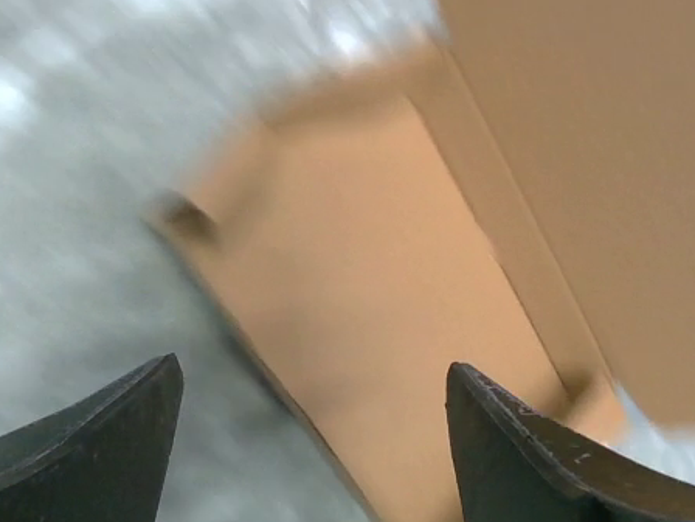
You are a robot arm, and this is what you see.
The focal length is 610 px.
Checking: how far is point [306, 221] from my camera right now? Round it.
25 centimetres
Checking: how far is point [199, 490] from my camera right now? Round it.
21 centimetres
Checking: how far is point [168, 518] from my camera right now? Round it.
21 centimetres
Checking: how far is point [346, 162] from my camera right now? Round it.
26 centimetres
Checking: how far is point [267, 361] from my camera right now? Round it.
23 centimetres
